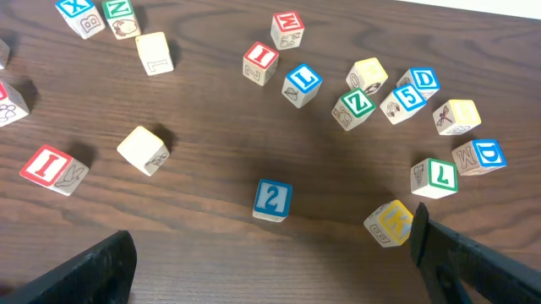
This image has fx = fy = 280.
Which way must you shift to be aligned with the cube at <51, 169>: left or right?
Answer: Left.
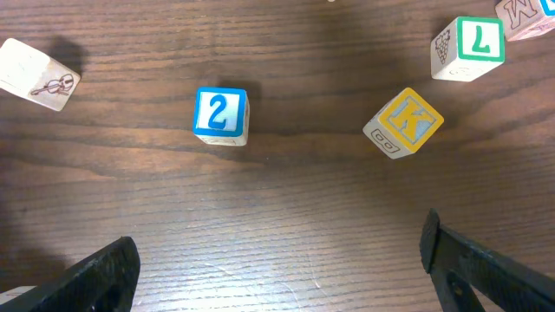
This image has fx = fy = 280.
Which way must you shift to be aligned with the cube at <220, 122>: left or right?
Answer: Left.
